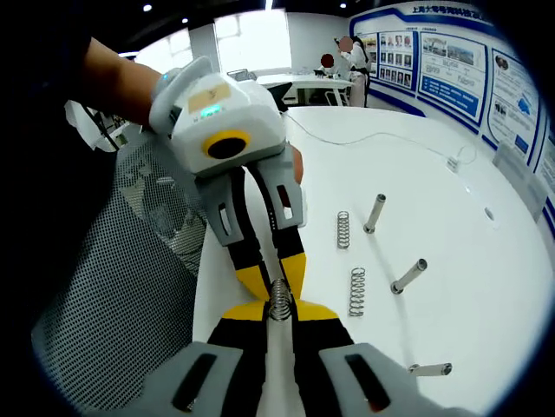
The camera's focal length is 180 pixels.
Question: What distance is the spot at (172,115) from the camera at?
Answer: 8.9 cm

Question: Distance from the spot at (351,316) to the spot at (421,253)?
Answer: 13.3 cm

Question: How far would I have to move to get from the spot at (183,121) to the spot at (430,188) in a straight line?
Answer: 40.5 cm

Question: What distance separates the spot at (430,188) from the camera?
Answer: 27.6 cm

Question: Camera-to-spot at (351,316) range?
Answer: 15.6 cm

